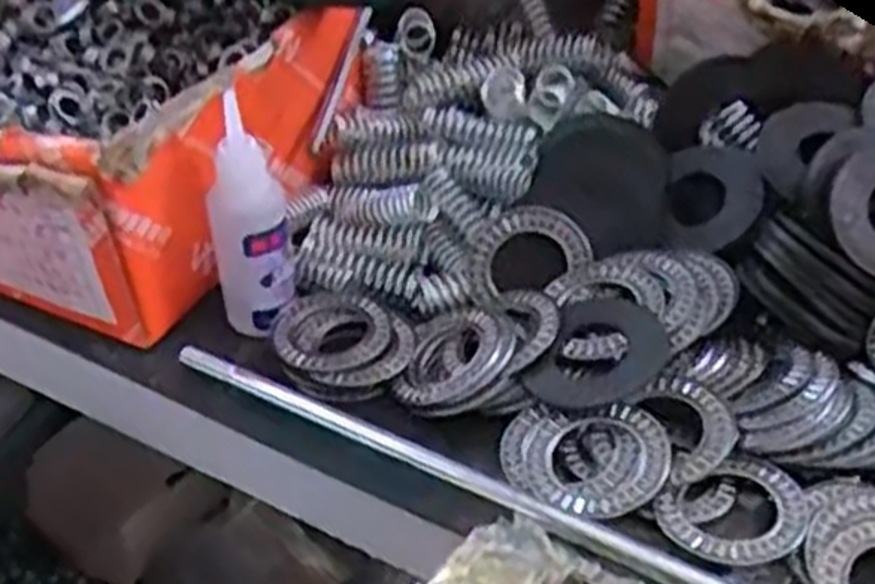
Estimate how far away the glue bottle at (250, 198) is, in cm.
35.5
